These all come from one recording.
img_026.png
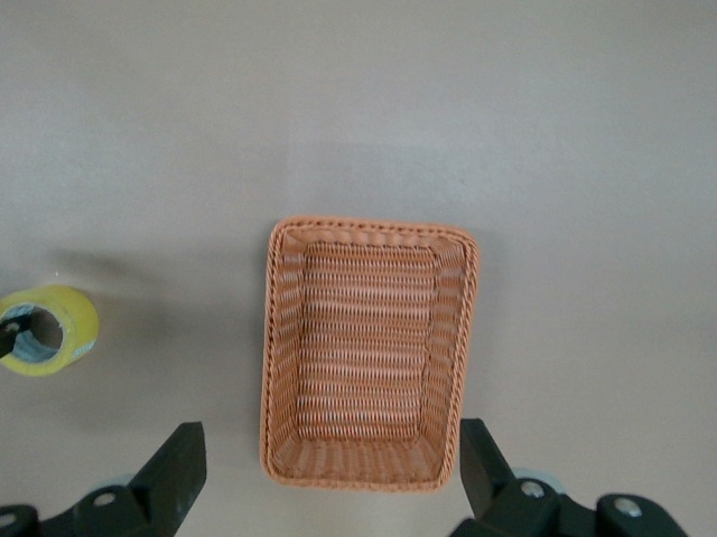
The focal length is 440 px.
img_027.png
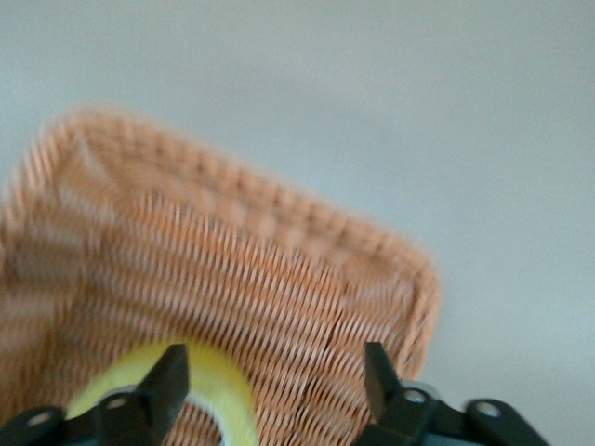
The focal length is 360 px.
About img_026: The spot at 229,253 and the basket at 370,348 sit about 8.7 in from each other.
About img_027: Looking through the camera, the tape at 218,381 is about 8.5 in away.
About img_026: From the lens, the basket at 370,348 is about 22.7 in away.
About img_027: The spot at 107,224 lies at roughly 9.2 in from the camera.
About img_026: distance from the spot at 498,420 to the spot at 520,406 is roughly 1.4 in
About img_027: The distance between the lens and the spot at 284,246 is 9.8 in.
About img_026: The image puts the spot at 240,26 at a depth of 20.2 in.
